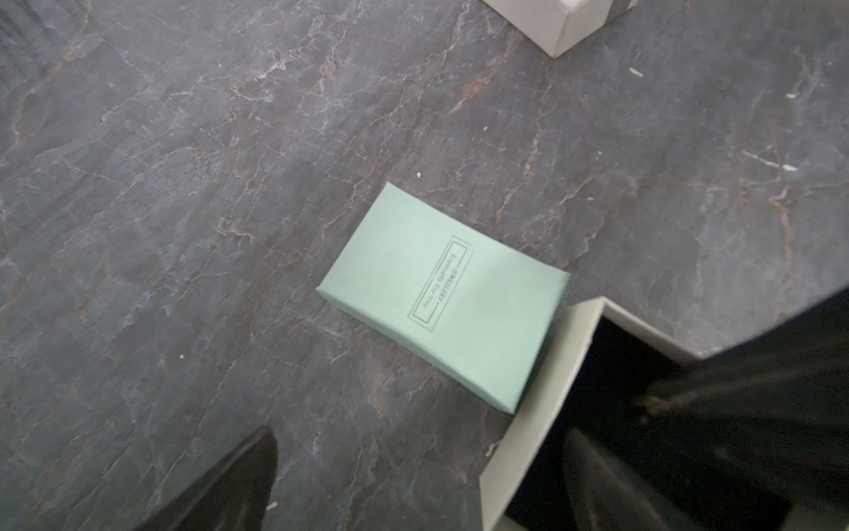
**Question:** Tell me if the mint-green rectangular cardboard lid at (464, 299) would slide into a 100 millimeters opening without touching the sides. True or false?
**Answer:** True

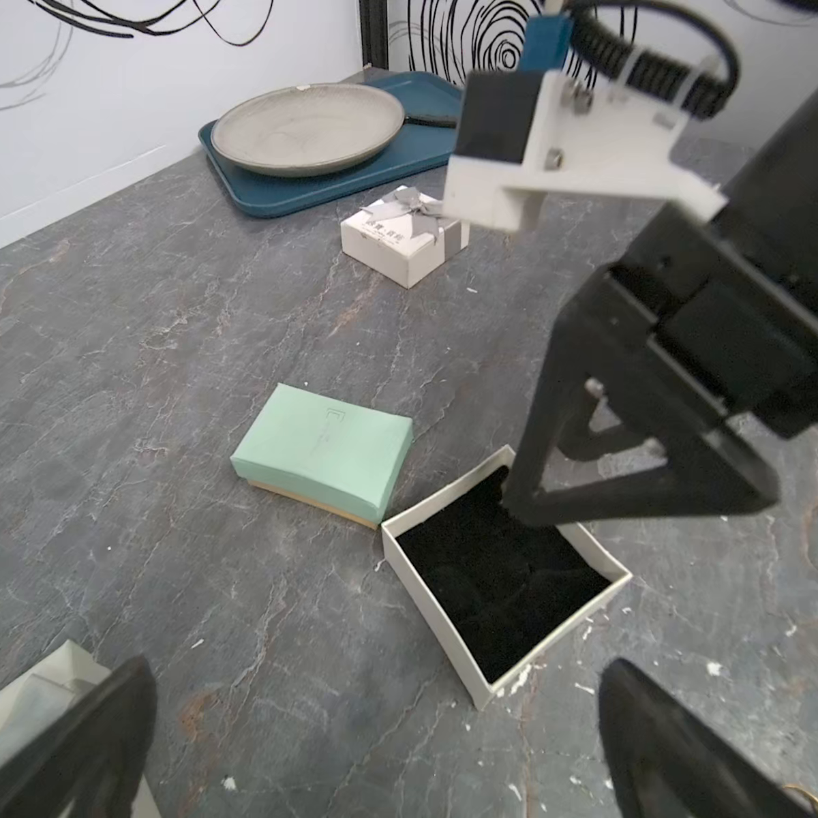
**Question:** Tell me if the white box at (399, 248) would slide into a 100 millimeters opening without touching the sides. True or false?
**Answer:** True

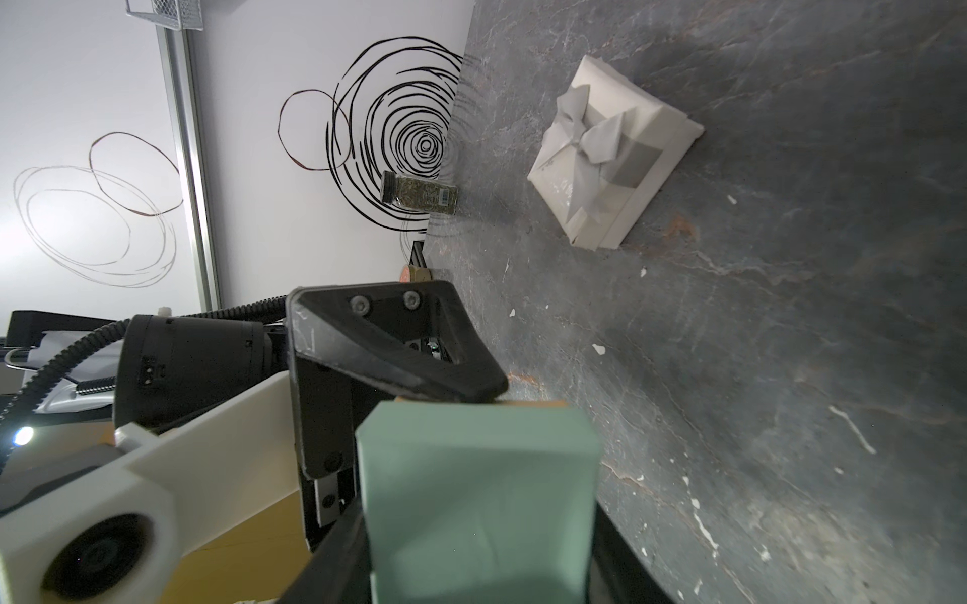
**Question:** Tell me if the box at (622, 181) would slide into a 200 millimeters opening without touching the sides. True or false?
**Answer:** True

